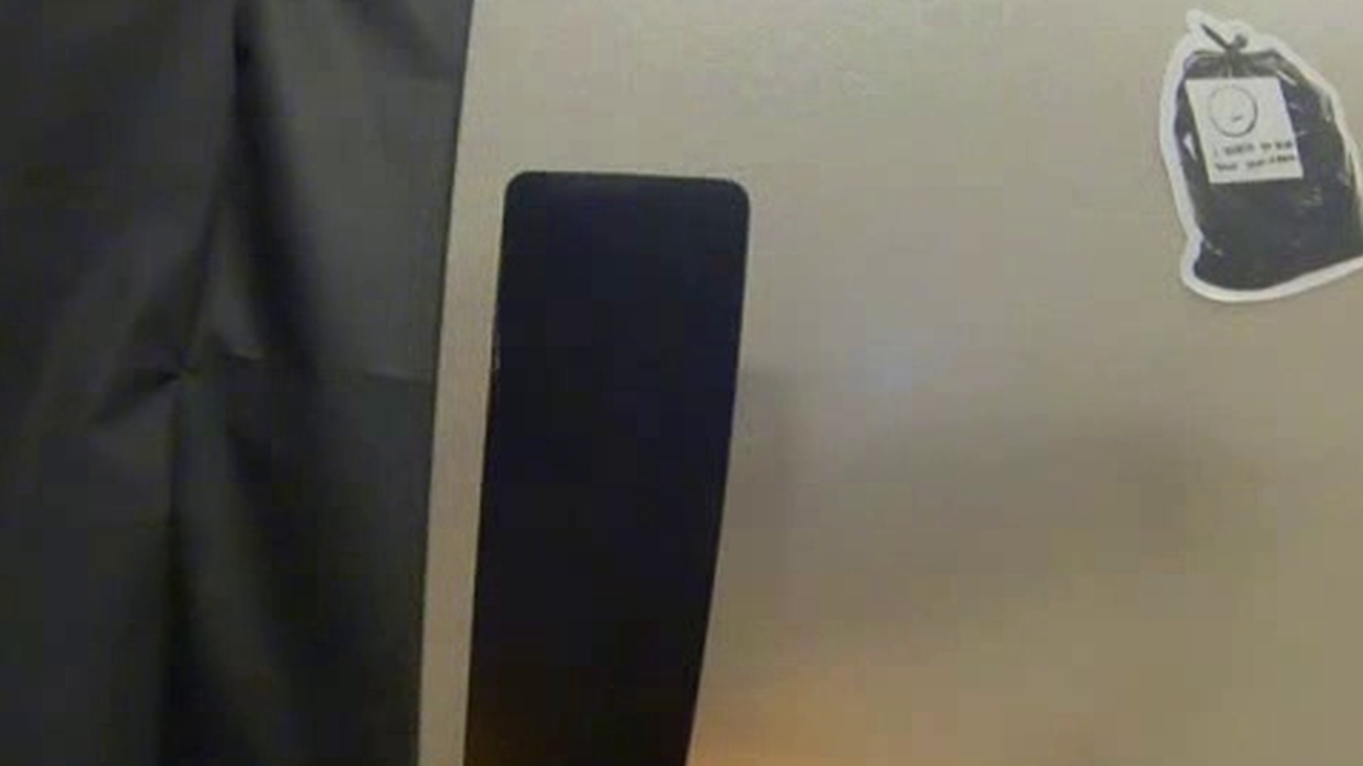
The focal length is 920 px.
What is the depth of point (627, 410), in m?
0.115
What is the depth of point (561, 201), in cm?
11.6
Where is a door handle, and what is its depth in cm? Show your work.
Location: (607, 538)
Edge pixels: (477, 586), (710, 606)
Size in the image = sqrt((710 - 477)**2 + (606 - 586)**2) = 234 px
Actual size ~ 3.1 cm
Depth = focal length * actual size / size in the image = 920 * 3.1 / 234 = 12.2 cm
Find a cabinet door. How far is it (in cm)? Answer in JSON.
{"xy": [1090, 198], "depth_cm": 13.3}
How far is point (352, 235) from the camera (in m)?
0.911
